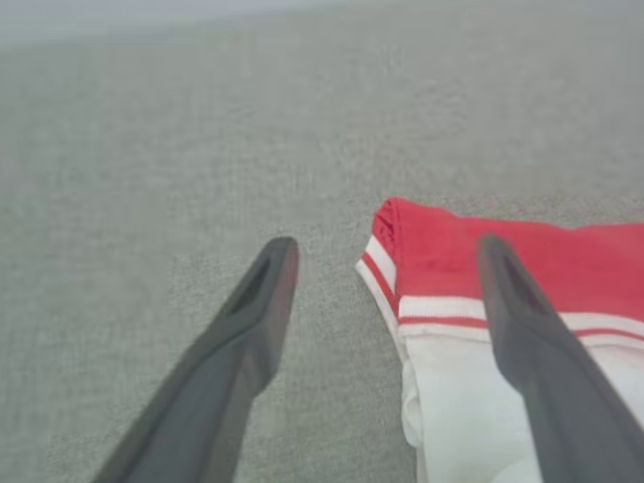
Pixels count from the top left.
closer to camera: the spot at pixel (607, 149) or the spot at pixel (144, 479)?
The spot at pixel (144, 479)
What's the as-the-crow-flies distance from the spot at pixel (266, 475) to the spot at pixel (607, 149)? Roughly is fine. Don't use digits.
Twenty-three centimetres
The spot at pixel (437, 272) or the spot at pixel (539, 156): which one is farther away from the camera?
The spot at pixel (539, 156)
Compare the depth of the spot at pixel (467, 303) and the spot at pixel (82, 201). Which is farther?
The spot at pixel (82, 201)
